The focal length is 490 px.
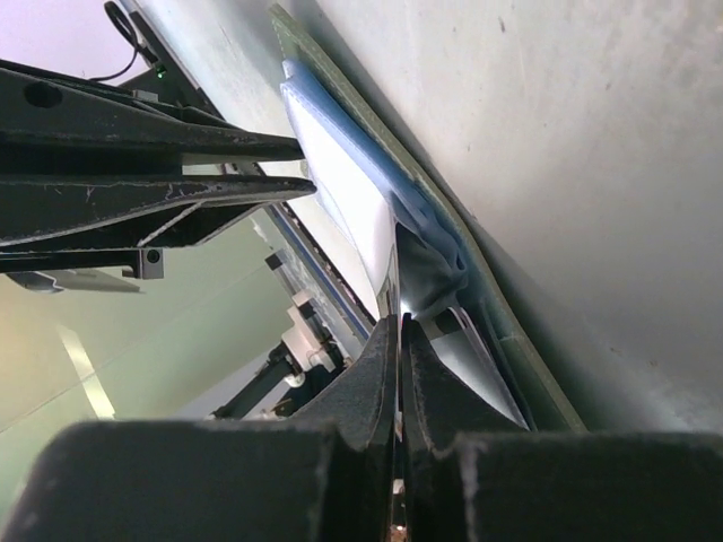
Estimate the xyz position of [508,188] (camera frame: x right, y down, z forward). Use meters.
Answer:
(0.027, -0.015, 0.087)

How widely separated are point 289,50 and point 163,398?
1.984 metres

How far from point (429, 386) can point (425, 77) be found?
58mm

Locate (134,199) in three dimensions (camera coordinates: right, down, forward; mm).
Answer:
(-71, -23, 161)

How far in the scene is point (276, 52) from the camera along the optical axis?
0.169 metres

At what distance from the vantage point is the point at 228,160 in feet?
0.566

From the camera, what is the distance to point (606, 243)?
7.1 cm

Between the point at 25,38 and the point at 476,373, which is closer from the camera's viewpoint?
the point at 476,373

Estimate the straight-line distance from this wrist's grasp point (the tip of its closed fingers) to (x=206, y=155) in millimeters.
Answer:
86

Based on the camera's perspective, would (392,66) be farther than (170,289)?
No

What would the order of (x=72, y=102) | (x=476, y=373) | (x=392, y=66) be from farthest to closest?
(x=72, y=102) → (x=476, y=373) → (x=392, y=66)

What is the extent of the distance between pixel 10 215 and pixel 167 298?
1.635 m

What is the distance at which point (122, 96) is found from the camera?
18.8 centimetres

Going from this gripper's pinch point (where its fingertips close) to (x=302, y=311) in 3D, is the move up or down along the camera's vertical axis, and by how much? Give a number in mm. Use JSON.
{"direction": "down", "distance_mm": 61}

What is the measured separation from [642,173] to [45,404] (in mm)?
1996

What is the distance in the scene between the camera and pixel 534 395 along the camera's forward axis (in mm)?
116

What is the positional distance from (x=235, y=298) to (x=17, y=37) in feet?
3.881

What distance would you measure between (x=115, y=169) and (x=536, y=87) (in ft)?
0.502

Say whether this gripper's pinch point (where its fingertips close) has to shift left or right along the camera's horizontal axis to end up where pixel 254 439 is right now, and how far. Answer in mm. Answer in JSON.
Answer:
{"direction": "left", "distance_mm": 19}

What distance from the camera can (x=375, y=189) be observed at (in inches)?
4.87

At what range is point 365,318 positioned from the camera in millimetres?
388

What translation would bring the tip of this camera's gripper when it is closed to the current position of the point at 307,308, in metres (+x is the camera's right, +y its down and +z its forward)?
(-0.110, 0.054, 0.783)

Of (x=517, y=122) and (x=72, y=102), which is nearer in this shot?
(x=517, y=122)

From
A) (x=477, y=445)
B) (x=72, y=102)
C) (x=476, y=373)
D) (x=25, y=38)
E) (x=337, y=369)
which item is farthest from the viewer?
(x=337, y=369)

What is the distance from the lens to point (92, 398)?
5.727ft

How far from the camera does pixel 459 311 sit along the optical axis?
126 mm

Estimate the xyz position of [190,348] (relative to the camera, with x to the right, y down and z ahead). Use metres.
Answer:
(-0.616, 0.281, 1.830)
